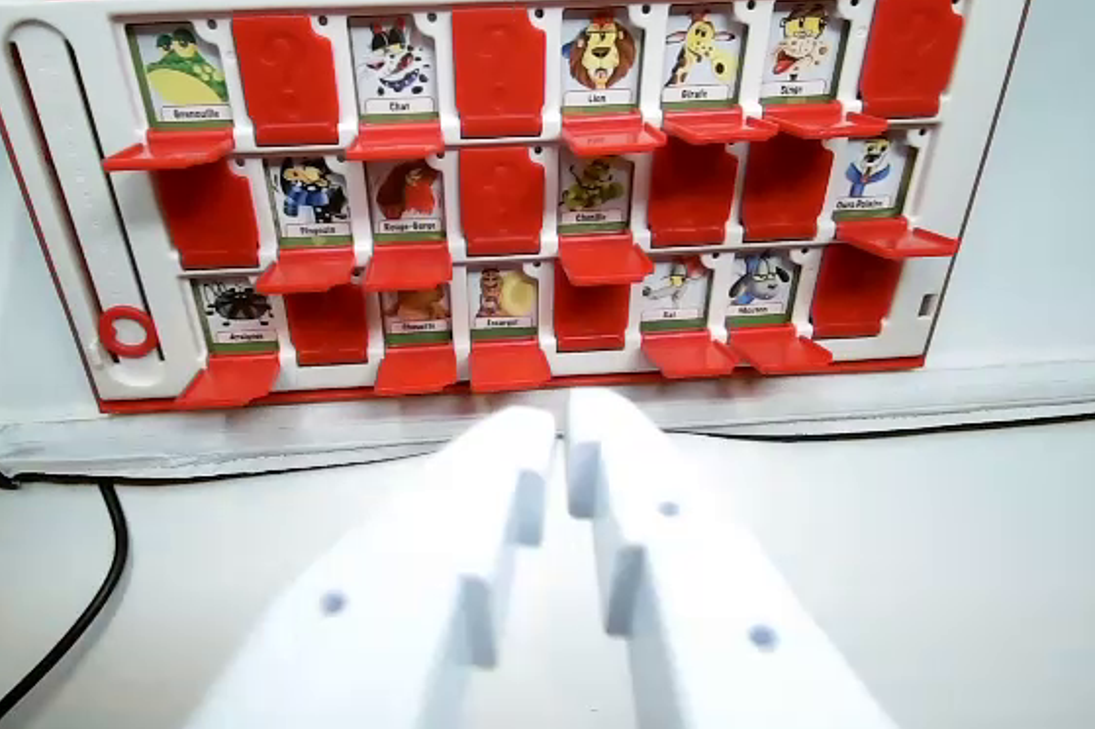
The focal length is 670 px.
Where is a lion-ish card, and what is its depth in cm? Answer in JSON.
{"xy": [600, 59], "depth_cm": 21.3}
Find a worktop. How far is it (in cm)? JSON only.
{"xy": [956, 545], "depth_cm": 26.6}
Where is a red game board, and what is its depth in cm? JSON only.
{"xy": [53, 151], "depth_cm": 21.1}
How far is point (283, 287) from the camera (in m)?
0.204
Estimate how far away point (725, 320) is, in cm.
25.6
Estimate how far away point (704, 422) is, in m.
0.272
